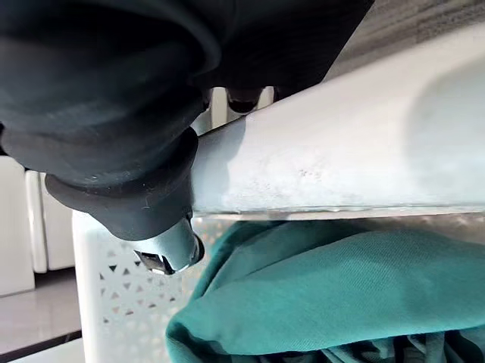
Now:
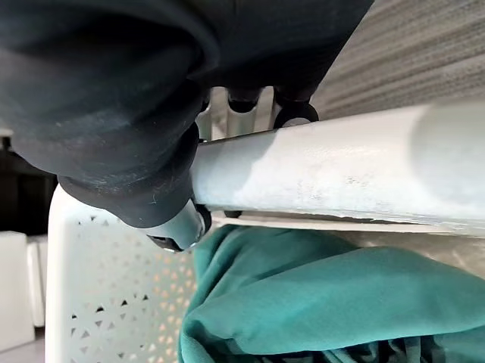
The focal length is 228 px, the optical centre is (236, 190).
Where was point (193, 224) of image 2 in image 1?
on the gripper
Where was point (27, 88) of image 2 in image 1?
on the gripper
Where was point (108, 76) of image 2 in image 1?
on the gripper
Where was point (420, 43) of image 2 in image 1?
out of view
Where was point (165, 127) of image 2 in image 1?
on the gripper
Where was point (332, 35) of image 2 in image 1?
on the gripper
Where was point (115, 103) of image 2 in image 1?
on the gripper
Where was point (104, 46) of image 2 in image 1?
on the gripper
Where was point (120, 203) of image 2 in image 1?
on the gripper
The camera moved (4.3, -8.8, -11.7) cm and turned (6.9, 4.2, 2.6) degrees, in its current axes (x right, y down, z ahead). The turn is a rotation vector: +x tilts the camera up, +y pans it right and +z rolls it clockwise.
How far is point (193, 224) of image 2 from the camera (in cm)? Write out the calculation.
Match in image 1: it moves with the camera, so can't triangulate
Depth by eye ≈ 9.6 cm
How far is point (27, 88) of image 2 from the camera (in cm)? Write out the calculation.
Match in image 1: it moves with the camera, so can't triangulate
Depth by eye ≈ 3.6 cm
